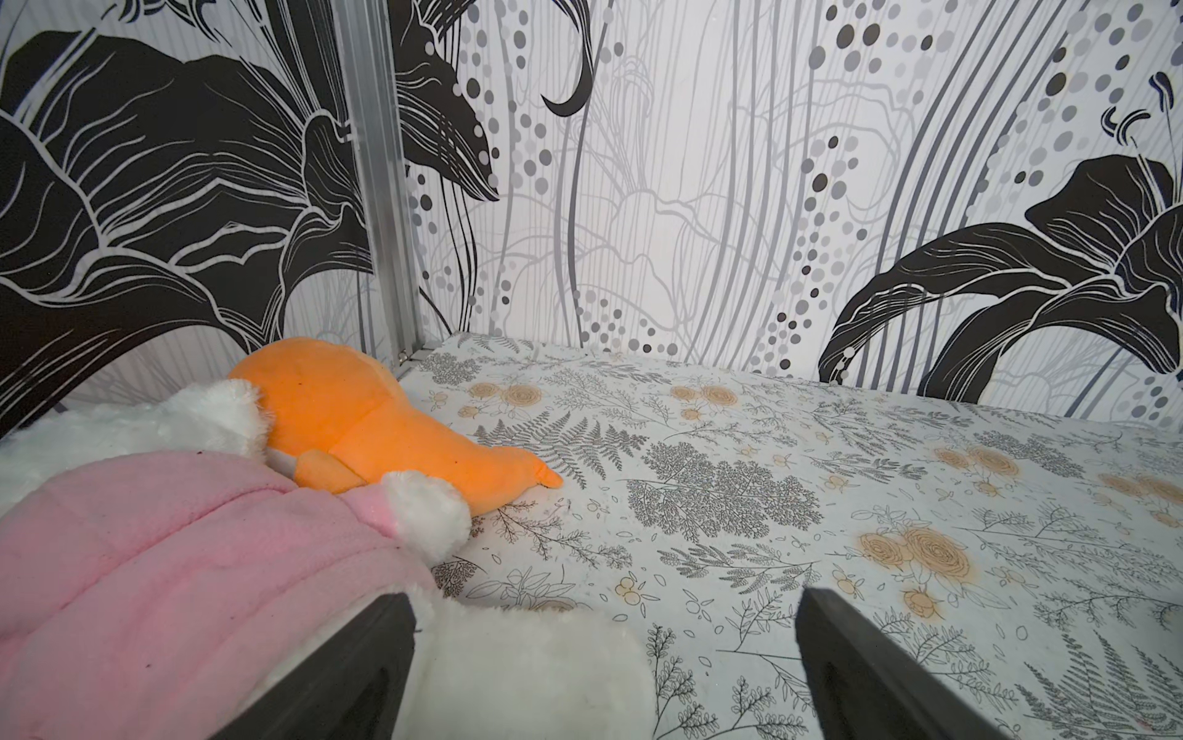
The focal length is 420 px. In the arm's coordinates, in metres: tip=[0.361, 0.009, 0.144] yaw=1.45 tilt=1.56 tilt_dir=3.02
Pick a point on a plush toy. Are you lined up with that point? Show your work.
Plush toy: at (161, 544)
Where the gripper would land if it went straight down: below the image
Gap right in the image ≈ -0.139 m
Gap up in the image ≈ 0.033 m
Image right, in the arm's axes = (cos(yaw), sin(yaw)) = (cos(1.45), sin(1.45)) = (0.121, 0.993)
Image up, in the arm's axes = (-sin(yaw), cos(yaw)) = (-0.993, 0.121)
Move = gap right × image right + gap up × image up = -0.139 × (0.121, 0.993) + 0.033 × (-0.993, 0.121) = (-0.050, -0.134) m
Target = tip + move = (0.361, 0.009) + (-0.050, -0.134) = (0.311, -0.125) m
Length of the move = √((-0.050)² + (-0.134)²) = 0.143 m
Lined up (within 0.02 m)? 0.143 ≥ 0.02, so no
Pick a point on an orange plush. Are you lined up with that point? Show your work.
Orange plush: at (383, 436)
Where the gripper would land if it went straight down: below the image
Gap right in the image ≈ -0.125 m
Gap up in the image ≈ 0.148 m
Image right, in the arm's axes = (cos(yaw), sin(yaw)) = (cos(1.45), sin(1.45)) = (0.121, 0.993)
Image up, in the arm's axes = (-sin(yaw), cos(yaw)) = (-0.993, 0.121)
Move = gap right × image right + gap up × image up = -0.125 × (0.121, 0.993) + 0.148 × (-0.993, 0.121) = (-0.162, -0.106) m
Target = tip + move = (0.361, 0.009) + (-0.162, -0.106) = (0.199, -0.097) m
Length of the move = √((-0.162)² + (-0.106)²) = 0.194 m
Lined up (within 0.02 m)? 0.194 ≥ 0.02, so no
